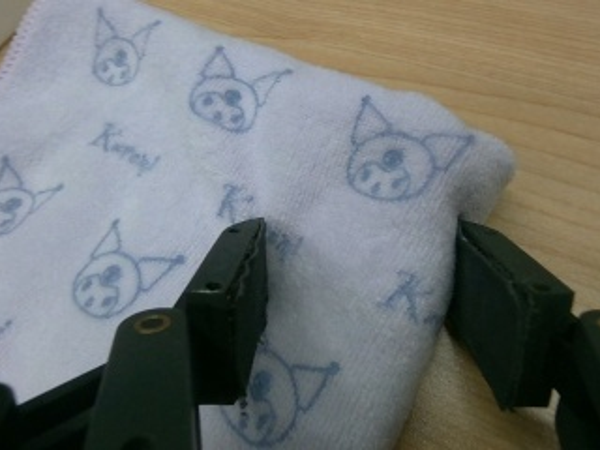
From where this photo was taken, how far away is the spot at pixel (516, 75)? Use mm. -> 130
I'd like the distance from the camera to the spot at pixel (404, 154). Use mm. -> 83
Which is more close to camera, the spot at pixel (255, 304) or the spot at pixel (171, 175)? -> spot at pixel (255, 304)
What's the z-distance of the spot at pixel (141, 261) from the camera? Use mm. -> 95
